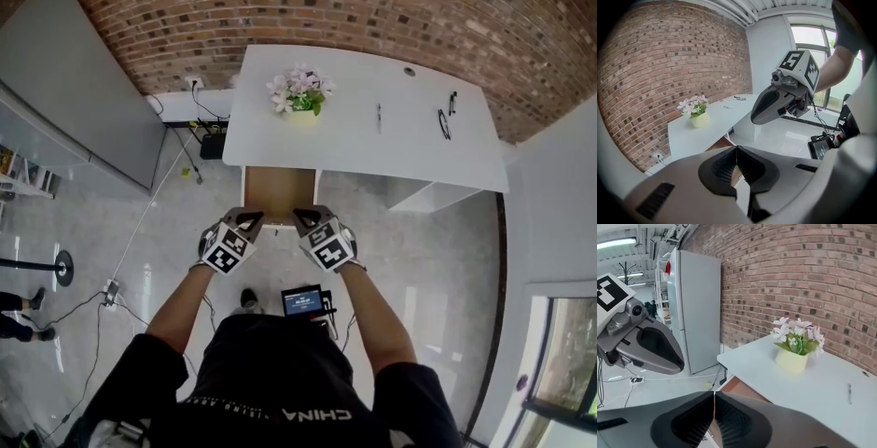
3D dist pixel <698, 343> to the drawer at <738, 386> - 0.822 m.
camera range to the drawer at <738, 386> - 0.555 m.
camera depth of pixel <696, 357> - 1.201 m.
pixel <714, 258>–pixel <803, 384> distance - 1.387 m.
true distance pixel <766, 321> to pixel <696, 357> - 0.958 m.
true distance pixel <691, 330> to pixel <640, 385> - 1.050 m.
